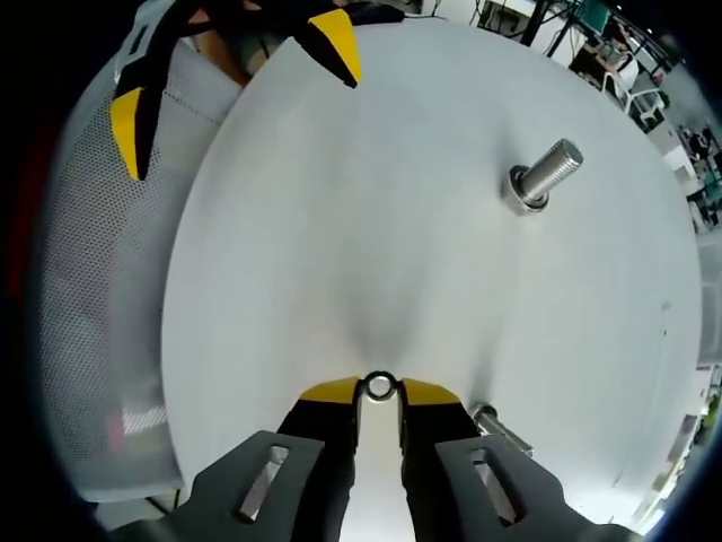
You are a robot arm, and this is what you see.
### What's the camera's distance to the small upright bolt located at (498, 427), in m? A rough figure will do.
Approximately 0.10 m

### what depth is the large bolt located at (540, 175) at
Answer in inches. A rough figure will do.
Approximately 4 in

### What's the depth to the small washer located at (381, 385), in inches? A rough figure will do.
Approximately 5 in

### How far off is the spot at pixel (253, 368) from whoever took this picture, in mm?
Approximately 129 mm

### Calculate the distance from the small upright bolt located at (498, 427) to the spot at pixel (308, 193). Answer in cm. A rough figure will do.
Approximately 18 cm

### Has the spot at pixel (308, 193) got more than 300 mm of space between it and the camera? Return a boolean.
False

